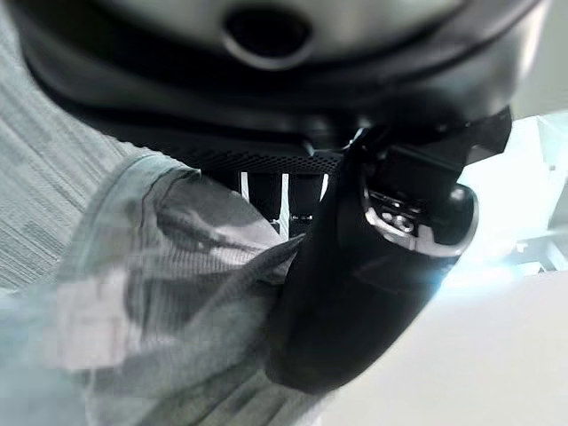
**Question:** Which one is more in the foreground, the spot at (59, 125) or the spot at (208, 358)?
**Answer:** The spot at (208, 358).

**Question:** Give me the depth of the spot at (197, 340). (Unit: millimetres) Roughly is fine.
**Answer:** 86 millimetres.

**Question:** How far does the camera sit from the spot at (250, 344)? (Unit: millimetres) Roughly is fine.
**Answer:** 87 millimetres.

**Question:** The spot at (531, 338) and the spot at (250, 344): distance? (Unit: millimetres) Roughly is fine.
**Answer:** 122 millimetres.

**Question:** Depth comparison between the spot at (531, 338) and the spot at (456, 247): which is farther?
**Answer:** The spot at (531, 338).

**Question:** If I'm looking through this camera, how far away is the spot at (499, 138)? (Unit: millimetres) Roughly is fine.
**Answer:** 62 millimetres.

